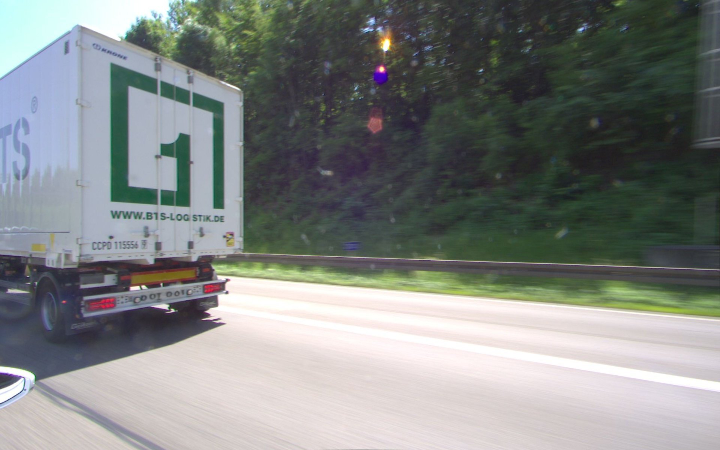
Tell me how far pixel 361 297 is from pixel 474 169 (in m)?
11.0

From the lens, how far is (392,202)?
18453 millimetres

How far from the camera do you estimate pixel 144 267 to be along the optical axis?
5285 mm

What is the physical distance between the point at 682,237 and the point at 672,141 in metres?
5.87

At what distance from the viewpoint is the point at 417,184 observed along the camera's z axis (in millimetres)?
17811

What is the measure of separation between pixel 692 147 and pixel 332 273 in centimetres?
1454

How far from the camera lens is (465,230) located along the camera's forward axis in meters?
13.4

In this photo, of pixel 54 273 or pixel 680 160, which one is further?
pixel 680 160

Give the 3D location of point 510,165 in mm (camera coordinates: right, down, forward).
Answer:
(7163, -3072, 17610)

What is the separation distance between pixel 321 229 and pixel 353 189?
536 centimetres

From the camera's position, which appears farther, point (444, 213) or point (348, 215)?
point (348, 215)

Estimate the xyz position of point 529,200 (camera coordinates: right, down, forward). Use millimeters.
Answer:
(6838, -1214, 14887)

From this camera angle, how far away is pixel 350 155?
68.4 feet

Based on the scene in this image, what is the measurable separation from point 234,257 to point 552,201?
11.9m

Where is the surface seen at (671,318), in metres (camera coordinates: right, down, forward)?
(5.51, 1.47, 6.52)

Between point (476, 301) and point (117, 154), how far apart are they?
704 centimetres

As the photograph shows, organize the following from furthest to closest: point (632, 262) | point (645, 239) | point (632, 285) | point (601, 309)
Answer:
point (645, 239) > point (632, 262) > point (632, 285) > point (601, 309)

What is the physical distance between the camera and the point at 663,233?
10.3 metres

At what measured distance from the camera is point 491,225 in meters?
13.3

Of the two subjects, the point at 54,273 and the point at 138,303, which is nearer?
the point at 138,303

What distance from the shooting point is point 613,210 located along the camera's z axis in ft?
38.9

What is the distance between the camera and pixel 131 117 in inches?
179

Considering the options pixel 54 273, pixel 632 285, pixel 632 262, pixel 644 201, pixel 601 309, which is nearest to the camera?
pixel 54 273
